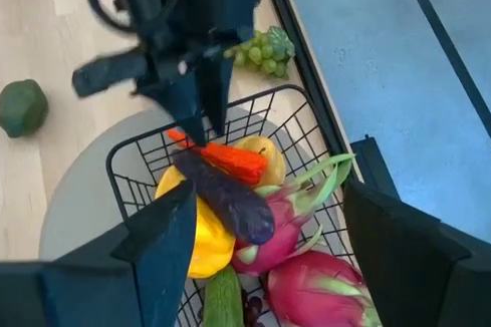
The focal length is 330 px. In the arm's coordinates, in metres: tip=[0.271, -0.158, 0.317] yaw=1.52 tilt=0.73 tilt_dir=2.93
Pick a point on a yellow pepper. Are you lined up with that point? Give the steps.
Yellow pepper: at (214, 246)
Spot straight below the gripper: (211, 242)
Gap right in the picture: about 0.003 m
Gap up in the picture: about -0.004 m
Picture right, in the arm's axes = (cos(yaw), sin(yaw)) = (cos(1.52), sin(1.52)) = (0.051, 0.999)
Picture up, in the arm's axes = (-sin(yaw), cos(yaw)) = (-0.999, 0.051)
Move = gap right * picture right + gap up * picture up = 0.003 * (0.051, 0.999) + (-0.004) * (-0.999, 0.051) = (0.004, 0.003) m
New position = tip + move = (0.271, -0.158) + (0.004, 0.003) = (0.275, -0.155) m
Length of the move = sqrt(0.004^2 + 0.003^2) = 0.005 m
Lined up (within 0.02 m)? 0.005 < 0.02, so yes
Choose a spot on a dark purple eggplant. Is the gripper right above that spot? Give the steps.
Dark purple eggplant: at (240, 208)
Spot straight below the gripper: (211, 242)
Gap right in the picture: about 0.024 m
Gap up in the picture: about 0.028 m
Picture right, in the arm's axes = (cos(yaw), sin(yaw)) = (cos(1.52), sin(1.52)) = (0.051, 0.999)
Picture up, in the arm's axes = (-sin(yaw), cos(yaw)) = (-0.999, 0.051)
Move = gap right * picture right + gap up * picture up = 0.024 * (0.051, 0.999) + 0.028 * (-0.999, 0.051) = (-0.027, 0.025) m
New position = tip + move = (0.271, -0.158) + (-0.027, 0.025) = (0.244, -0.133) m
Length of the move = sqrt((-0.027)^2 + 0.025^2) = 0.037 m
Lined up (within 0.02 m)? 0.037 >= 0.02, so no
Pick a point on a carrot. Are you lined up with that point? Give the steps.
Carrot: at (243, 162)
Spot straight below the gripper: (211, 242)
Gap right in the picture: about 0.035 m
Gap up in the picture: about 0.084 m
Picture right, in the arm's axes = (cos(yaw), sin(yaw)) = (cos(1.52), sin(1.52)) = (0.051, 0.999)
Picture up, in the arm's axes = (-sin(yaw), cos(yaw)) = (-0.999, 0.051)
Move = gap right * picture right + gap up * picture up = 0.035 * (0.051, 0.999) + 0.084 * (-0.999, 0.051) = (-0.082, 0.039) m
New position = tip + move = (0.271, -0.158) + (-0.082, 0.039) = (0.189, -0.119) m
Length of the move = sqrt((-0.082)^2 + 0.039^2) = 0.091 m
Lined up (within 0.02 m)? 0.091 >= 0.02, so no
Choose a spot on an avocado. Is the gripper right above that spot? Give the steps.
Avocado: at (22, 111)
Spot straight below the gripper: (211, 242)
Gap right in the picture: about -0.228 m
Gap up in the picture: about 0.155 m
Picture right, in the arm's axes = (cos(yaw), sin(yaw)) = (cos(1.52), sin(1.52)) = (0.051, 0.999)
Picture up, in the arm's axes = (-sin(yaw), cos(yaw)) = (-0.999, 0.051)
Move = gap right * picture right + gap up * picture up = -0.228 * (0.051, 0.999) + 0.155 * (-0.999, 0.051) = (-0.166, -0.220) m
New position = tip + move = (0.271, -0.158) + (-0.166, -0.220) = (0.105, -0.378) m
Length of the move = sqrt((-0.166)^2 + (-0.220)^2) = 0.276 m
Lined up (within 0.02 m)? 0.276 >= 0.02, so no
